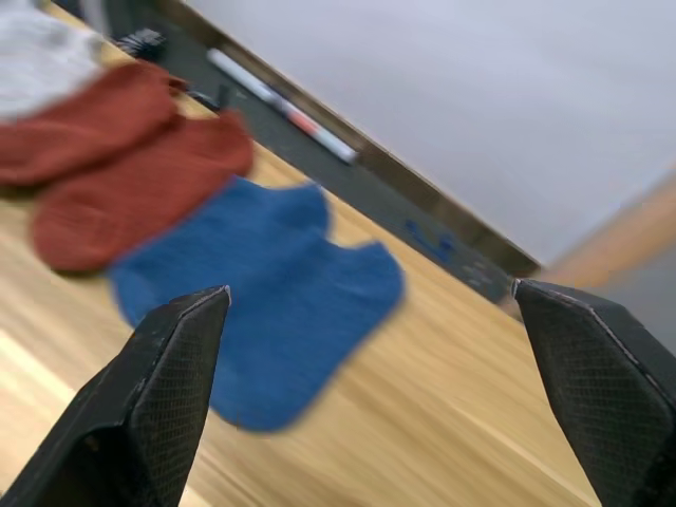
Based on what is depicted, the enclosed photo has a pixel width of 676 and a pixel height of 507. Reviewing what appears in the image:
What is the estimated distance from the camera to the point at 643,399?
6.1 cm

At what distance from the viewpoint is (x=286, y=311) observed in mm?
277

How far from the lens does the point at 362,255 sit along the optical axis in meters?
0.320

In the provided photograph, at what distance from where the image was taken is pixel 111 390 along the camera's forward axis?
62 mm

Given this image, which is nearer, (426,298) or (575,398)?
(575,398)

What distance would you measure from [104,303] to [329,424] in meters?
0.152

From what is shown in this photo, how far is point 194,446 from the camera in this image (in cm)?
7.9

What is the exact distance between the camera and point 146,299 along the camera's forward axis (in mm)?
250

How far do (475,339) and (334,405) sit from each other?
0.119 metres

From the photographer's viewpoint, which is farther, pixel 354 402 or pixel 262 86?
pixel 262 86

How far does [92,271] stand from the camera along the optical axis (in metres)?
0.255

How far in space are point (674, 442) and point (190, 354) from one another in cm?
7.7

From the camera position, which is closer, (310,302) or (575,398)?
(575,398)

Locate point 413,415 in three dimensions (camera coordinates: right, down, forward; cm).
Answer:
(4.9, 10.1, 26.0)

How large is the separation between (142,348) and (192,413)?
0.018m

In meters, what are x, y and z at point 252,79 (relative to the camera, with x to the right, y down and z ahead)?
(-0.246, -0.528, 1.240)

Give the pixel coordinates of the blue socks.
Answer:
[263,306]

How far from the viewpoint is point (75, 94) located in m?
0.332
